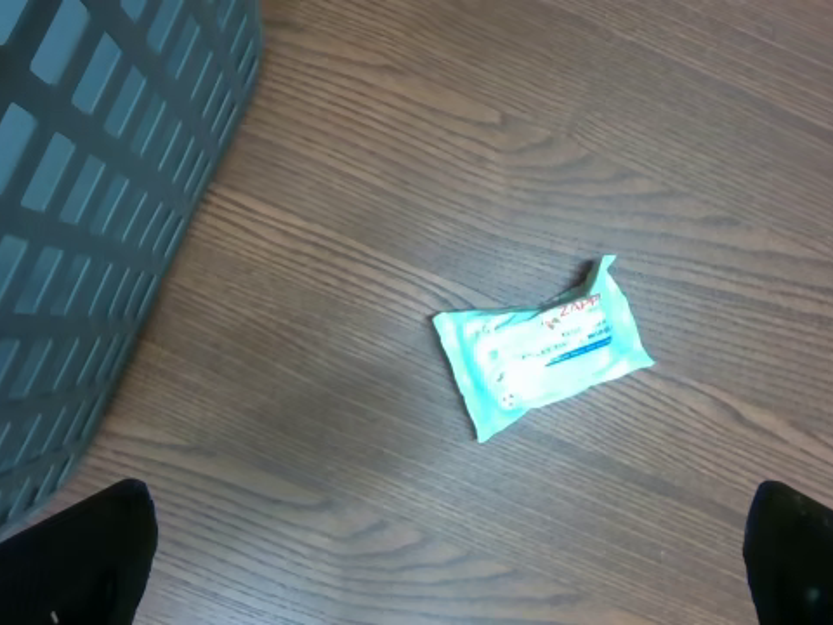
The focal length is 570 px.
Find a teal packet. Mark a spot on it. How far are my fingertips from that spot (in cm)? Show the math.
Where the fingertips would meet: pixel (436, 513), depth ≈ 9.5 cm
Teal packet: pixel (530, 355), depth ≈ 35.0 cm
Forward = object depth - fingertip depth = 35.0 - 9.5 = 25.5 cm
Right of the fingertips ≈ 5.6 cm
Down from the fingertips ≈ -0.8 cm
Total distance = sqrt(forward^2 + right^2 + down^2) = sqrt(25.5^2 + 5.6^2 + (-0.8)^2) = 26.1 cm
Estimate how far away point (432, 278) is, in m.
0.377
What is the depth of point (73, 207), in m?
0.212
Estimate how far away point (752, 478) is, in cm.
39.1
